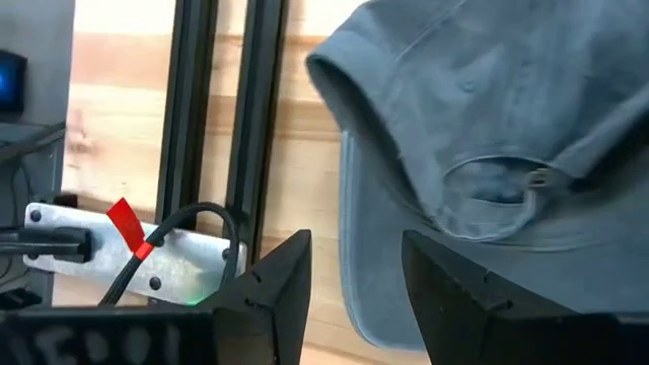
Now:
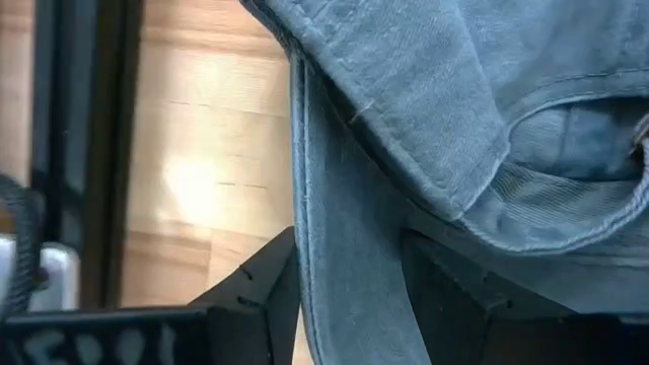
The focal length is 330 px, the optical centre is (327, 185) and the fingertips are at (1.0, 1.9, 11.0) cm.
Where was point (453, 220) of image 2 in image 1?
[429, 215]
